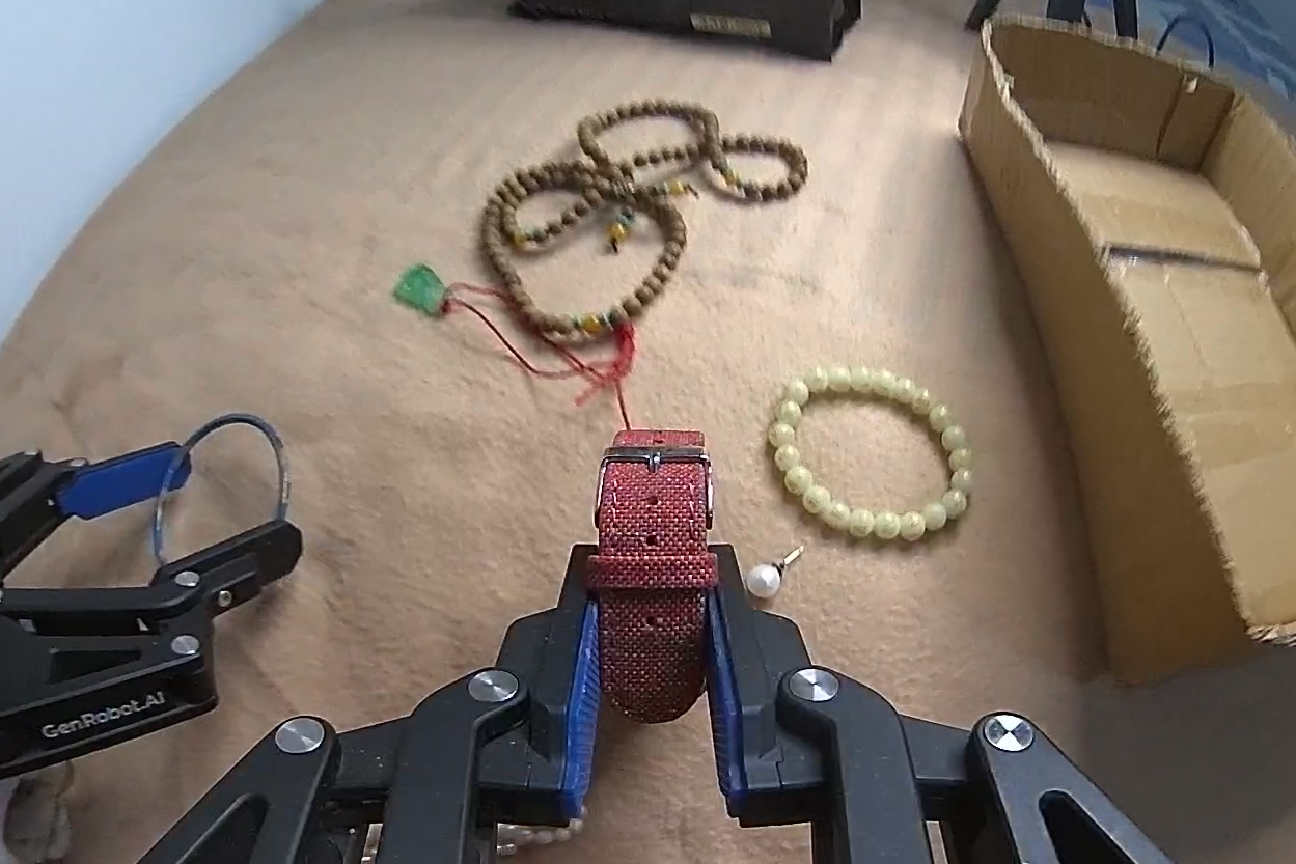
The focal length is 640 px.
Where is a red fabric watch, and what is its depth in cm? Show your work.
Position in the image: (651, 573)
Edge pixels: (586, 576), (717, 576)
Size in the image = 717 − 586 = 131 px
Actual size ≈ 2.1 cm
Depth = focal length × actual size ÷ size in the image = 640 × 2.1 ÷ 131 = 10.3 cm
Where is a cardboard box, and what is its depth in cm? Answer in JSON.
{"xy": [1146, 213], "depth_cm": 21.7}
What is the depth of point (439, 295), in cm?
23.8
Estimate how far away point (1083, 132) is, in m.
0.243
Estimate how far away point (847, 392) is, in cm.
19.5
